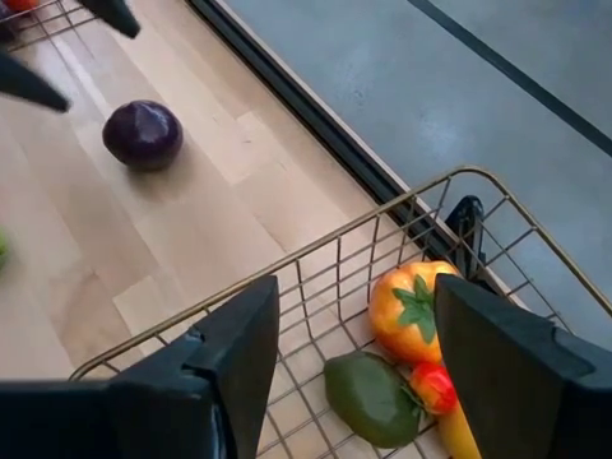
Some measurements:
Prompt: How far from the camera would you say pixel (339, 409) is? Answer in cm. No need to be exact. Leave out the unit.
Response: 29

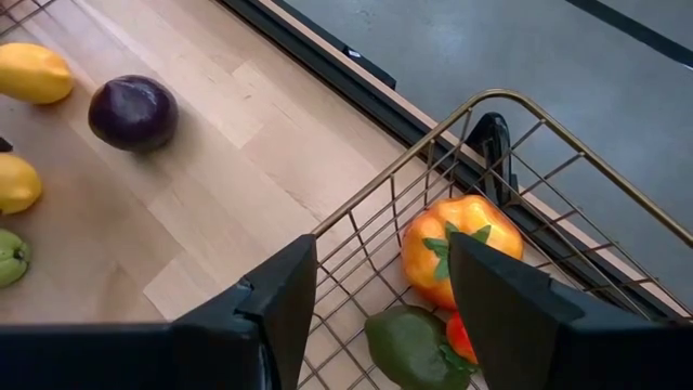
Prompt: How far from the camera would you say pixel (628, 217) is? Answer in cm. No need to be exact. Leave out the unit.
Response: 109

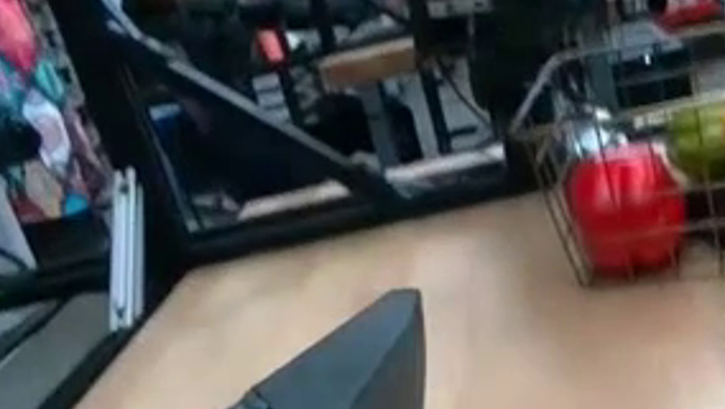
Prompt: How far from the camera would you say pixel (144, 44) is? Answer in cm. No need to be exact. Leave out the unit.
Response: 79

